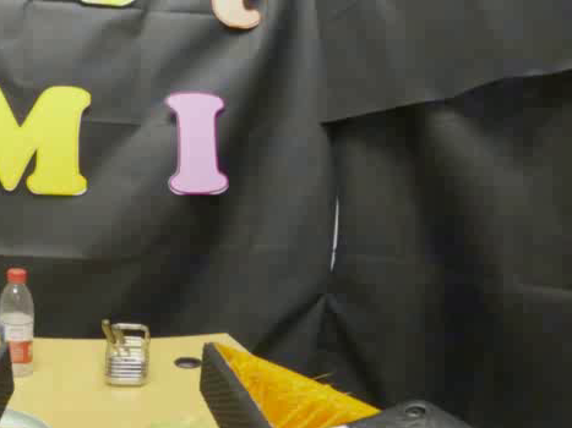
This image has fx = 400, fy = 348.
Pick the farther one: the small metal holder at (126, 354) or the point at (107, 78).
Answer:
The point at (107, 78)
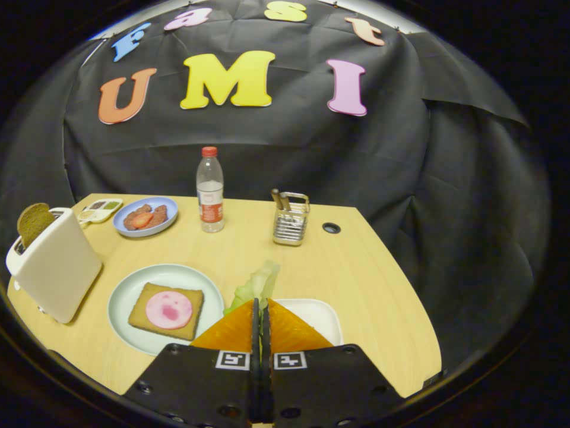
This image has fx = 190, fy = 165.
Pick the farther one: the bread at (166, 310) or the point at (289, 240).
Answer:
The point at (289, 240)
